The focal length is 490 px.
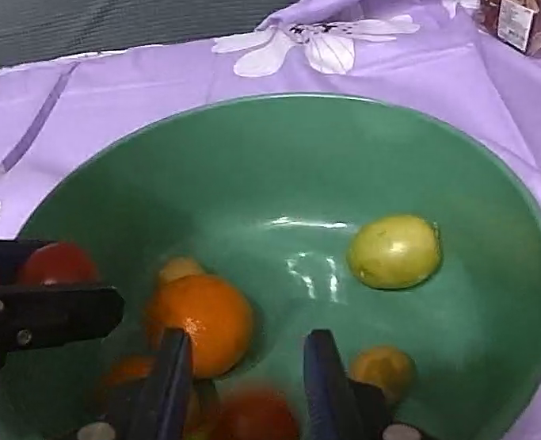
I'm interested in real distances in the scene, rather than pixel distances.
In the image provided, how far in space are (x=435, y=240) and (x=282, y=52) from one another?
0.286 m

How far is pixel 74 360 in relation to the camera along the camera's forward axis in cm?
18.3

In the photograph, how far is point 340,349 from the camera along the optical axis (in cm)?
21.1

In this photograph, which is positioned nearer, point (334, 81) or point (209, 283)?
point (209, 283)

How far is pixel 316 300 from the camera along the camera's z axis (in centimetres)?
23.2

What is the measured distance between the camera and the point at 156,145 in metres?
0.233

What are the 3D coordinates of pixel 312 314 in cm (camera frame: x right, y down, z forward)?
(2.0, 4.4, 22.6)

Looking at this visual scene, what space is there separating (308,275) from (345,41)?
11.01 inches

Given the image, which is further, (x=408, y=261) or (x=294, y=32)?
(x=294, y=32)

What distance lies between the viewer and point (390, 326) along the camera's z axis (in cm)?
21.4

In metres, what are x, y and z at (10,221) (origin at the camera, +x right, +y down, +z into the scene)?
(-0.158, 0.001, 0.267)

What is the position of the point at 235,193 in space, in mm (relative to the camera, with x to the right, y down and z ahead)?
(-18, -14, 258)

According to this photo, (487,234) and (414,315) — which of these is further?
(414,315)

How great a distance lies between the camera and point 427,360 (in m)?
0.196

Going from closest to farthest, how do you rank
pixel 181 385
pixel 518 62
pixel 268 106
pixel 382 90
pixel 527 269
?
1. pixel 181 385
2. pixel 527 269
3. pixel 268 106
4. pixel 382 90
5. pixel 518 62

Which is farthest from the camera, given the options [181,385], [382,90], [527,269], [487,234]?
[382,90]

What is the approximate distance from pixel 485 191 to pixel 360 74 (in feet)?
0.793

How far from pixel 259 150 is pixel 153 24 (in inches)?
15.88

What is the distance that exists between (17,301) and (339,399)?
8.5 cm

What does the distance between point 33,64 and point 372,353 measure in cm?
59.1

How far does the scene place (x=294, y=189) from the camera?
256 mm

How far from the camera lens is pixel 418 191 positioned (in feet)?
0.729

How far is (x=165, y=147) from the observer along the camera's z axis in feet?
0.774
